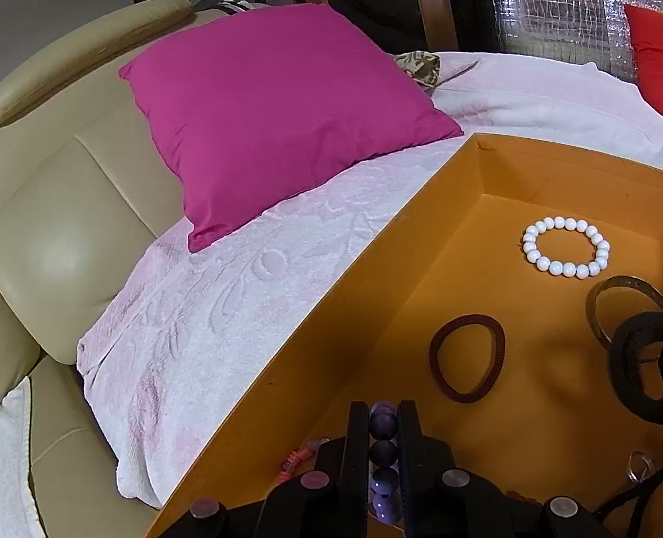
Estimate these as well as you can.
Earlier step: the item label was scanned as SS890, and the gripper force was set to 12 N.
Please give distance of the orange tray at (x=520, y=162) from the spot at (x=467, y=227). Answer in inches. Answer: 2.8 inches
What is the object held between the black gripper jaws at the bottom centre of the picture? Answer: It is a loop of purple beads that resembles a bracelet.
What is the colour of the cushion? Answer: Bright pink
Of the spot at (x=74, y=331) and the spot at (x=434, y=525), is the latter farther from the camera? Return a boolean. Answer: False
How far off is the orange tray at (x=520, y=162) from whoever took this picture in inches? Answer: 9.7 inches
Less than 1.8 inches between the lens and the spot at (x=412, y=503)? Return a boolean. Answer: False
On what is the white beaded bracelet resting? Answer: The orange tray
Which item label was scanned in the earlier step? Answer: SS890
